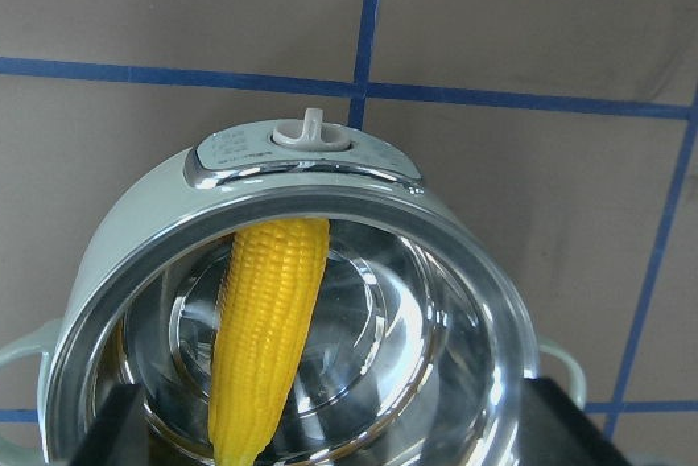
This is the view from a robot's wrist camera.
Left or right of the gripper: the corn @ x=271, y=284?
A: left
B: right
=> A
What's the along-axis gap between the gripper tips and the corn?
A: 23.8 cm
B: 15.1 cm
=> B
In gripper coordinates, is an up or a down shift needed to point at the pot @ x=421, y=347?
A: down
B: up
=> A
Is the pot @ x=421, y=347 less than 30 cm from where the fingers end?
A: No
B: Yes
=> B
